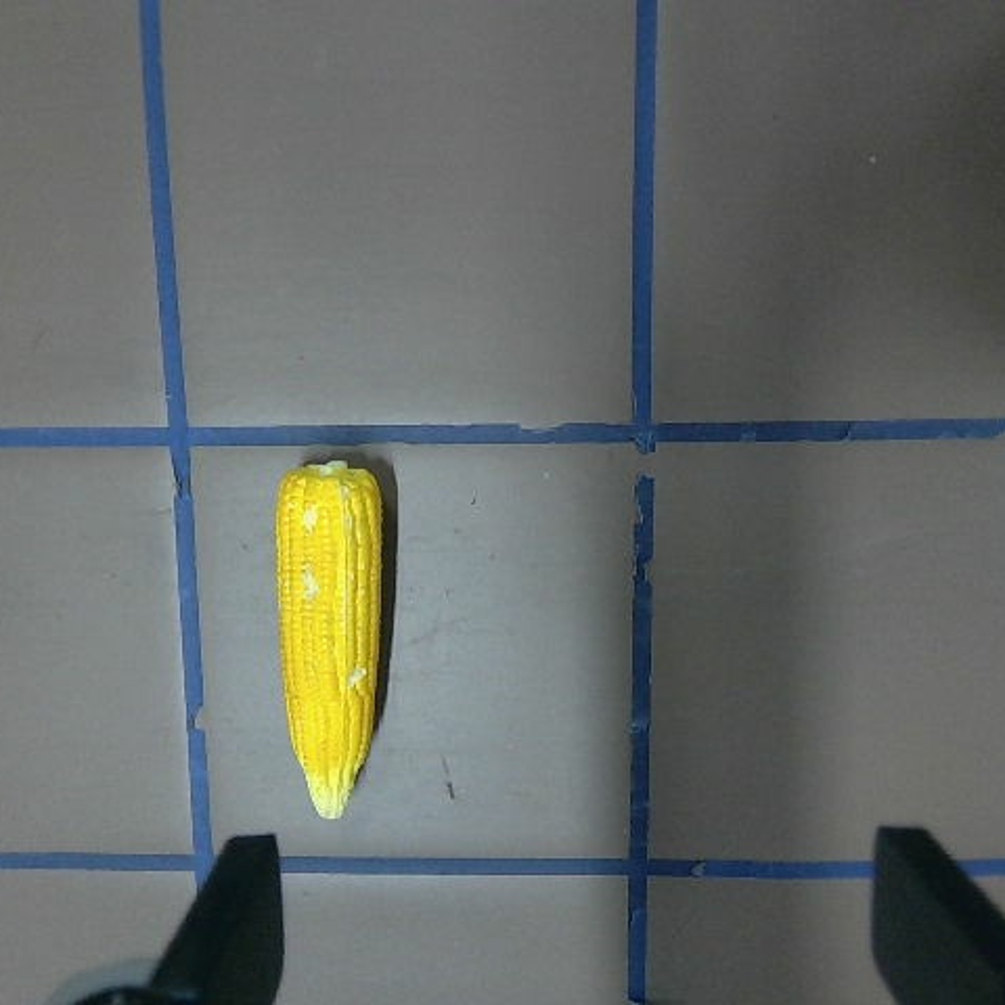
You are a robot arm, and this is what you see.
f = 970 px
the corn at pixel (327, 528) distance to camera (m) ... 0.467
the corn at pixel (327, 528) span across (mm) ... 48
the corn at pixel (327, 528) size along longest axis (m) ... 0.187
